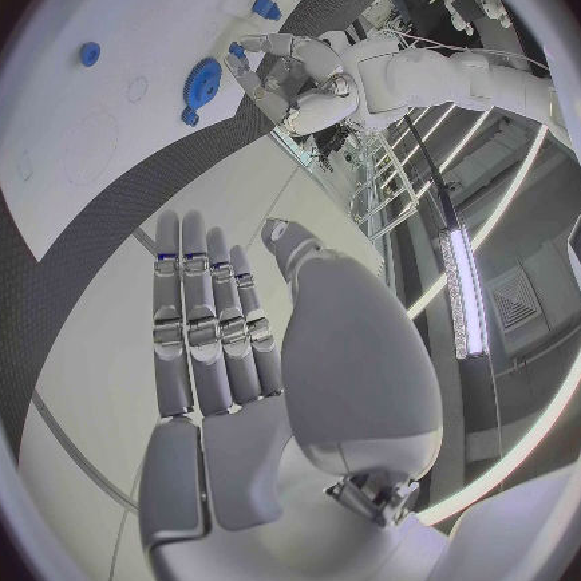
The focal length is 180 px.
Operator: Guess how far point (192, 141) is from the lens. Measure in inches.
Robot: around 9.8 in
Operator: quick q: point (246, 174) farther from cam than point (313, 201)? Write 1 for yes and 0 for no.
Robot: 0
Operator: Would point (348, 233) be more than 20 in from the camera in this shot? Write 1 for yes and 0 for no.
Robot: 1
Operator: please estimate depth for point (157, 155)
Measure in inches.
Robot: around 7.6 in
